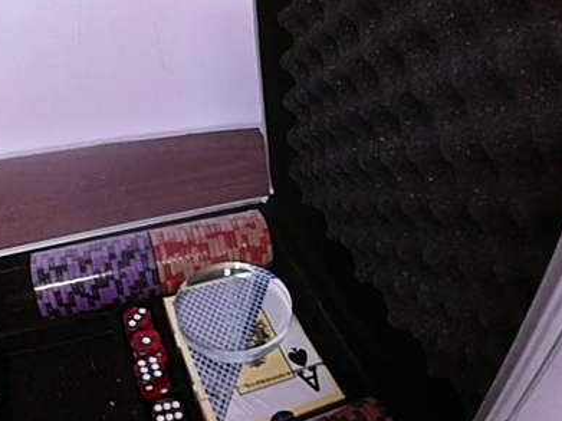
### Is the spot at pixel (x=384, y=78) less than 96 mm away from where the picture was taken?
No.

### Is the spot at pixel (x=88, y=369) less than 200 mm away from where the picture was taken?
No.

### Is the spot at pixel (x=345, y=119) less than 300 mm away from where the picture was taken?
Yes.

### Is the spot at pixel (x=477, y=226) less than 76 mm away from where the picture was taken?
No.

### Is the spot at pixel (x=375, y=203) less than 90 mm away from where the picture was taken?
No.

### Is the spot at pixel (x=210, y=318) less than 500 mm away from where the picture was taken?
Yes.

